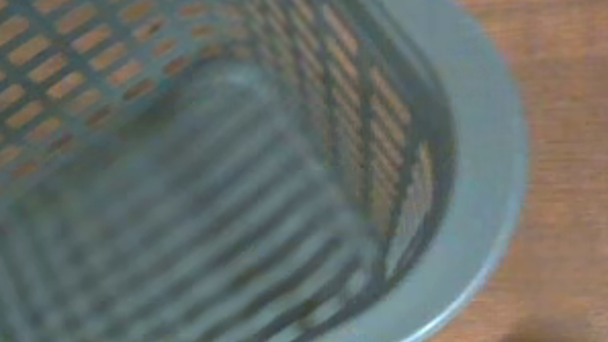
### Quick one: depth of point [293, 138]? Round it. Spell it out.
Forty-nine centimetres

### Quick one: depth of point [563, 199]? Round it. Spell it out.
Forty-seven centimetres

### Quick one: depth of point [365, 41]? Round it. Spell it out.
Twenty-five centimetres

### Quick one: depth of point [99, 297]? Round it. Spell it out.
Forty-eight centimetres

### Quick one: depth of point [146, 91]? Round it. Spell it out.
Fifty-one centimetres

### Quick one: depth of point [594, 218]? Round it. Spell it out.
Forty-seven centimetres

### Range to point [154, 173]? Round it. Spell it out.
Fifty centimetres

